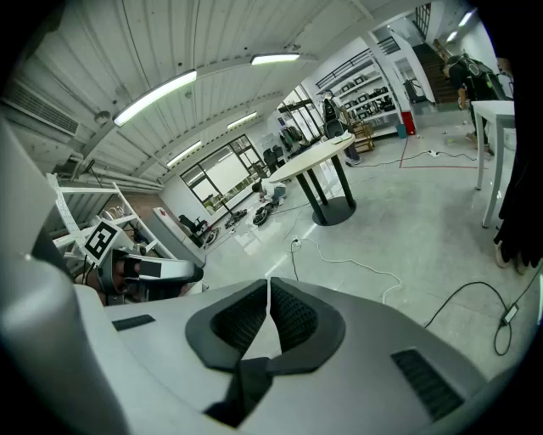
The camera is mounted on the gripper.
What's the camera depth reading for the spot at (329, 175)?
2.51 m

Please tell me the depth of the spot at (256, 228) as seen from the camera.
2.52 m

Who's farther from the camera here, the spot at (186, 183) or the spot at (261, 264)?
the spot at (186, 183)

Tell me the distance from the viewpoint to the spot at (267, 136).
5.52 m

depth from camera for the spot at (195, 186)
5.09 m

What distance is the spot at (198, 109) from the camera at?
2.35 m

